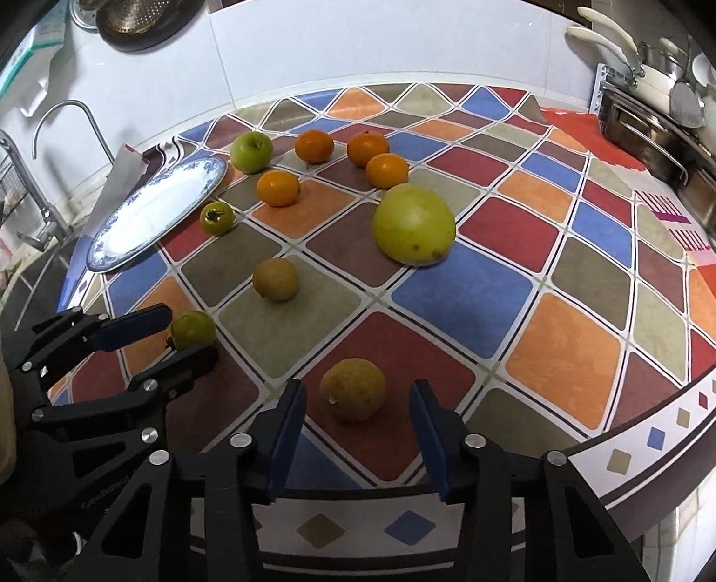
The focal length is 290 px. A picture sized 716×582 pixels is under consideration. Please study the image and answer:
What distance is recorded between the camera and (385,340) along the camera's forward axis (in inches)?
5.85

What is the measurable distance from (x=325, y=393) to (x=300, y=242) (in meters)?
0.123

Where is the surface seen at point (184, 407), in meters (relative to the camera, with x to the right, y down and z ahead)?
(-0.099, 0.064, 0.132)

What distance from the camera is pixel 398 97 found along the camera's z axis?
15.07 inches

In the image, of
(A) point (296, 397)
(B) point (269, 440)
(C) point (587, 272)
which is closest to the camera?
(B) point (269, 440)

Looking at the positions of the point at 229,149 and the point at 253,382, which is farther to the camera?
the point at 229,149

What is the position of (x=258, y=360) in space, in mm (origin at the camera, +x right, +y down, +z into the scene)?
(-55, 37, 148)

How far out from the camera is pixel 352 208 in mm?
224

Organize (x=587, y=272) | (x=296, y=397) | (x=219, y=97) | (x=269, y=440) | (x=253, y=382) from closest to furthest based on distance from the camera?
1. (x=269, y=440)
2. (x=296, y=397)
3. (x=253, y=382)
4. (x=587, y=272)
5. (x=219, y=97)

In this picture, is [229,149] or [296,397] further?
[229,149]

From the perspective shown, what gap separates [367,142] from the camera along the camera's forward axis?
0.802ft

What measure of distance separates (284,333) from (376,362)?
5.5 cm

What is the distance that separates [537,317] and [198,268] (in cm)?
24.2

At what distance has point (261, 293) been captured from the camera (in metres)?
0.164

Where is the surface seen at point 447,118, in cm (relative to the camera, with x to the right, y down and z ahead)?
(13.2, -25.7, 35.6)

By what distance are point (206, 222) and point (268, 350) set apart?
0.432 feet

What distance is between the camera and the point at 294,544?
0.278ft

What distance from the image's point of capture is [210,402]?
13.3cm

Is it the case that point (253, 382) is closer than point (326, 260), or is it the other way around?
point (253, 382)

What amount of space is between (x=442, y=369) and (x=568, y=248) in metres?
0.148

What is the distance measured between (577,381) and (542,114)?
0.495 m

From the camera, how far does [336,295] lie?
0.170m

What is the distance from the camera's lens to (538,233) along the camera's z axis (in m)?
0.190
